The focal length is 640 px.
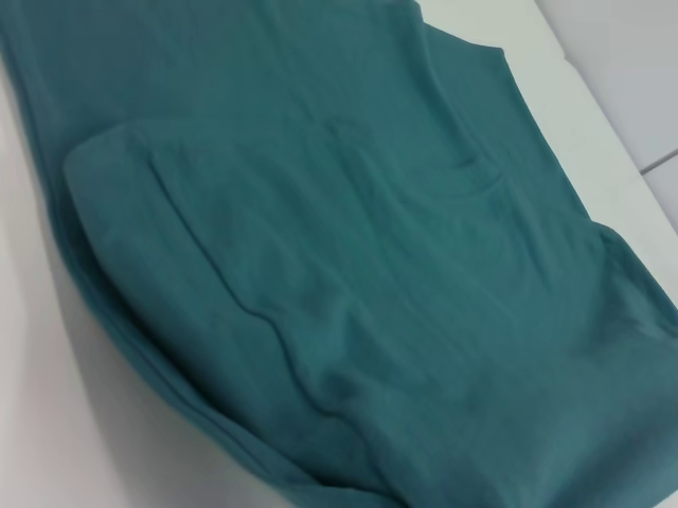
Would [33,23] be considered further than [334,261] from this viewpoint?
No

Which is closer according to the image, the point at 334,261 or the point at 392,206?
the point at 334,261

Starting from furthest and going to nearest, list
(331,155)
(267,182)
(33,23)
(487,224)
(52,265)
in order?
(487,224), (331,155), (267,182), (33,23), (52,265)

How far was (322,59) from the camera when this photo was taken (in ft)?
1.455

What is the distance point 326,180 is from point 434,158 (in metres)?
0.138

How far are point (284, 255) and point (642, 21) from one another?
783mm

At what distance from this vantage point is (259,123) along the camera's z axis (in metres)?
0.360

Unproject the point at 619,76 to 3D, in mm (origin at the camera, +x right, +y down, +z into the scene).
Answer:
(397, -251, 901)

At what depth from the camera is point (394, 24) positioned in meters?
0.556

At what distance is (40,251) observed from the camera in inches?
9.41

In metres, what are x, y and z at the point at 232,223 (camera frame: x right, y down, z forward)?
(-0.047, -0.016, 0.303)

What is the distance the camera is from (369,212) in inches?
15.07

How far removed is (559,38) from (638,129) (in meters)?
0.184

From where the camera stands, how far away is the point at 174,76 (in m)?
0.333

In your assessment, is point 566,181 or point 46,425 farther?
point 566,181

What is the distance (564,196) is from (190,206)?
40.3 cm

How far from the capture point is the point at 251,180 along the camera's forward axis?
33.0 centimetres

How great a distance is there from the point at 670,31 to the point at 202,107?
29.95 inches

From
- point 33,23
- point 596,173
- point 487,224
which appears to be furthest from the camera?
point 596,173

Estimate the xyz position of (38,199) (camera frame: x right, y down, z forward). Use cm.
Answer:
(-11.2, -2.3, 25.0)

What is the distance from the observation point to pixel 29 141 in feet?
0.855

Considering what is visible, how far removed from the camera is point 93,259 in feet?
0.831
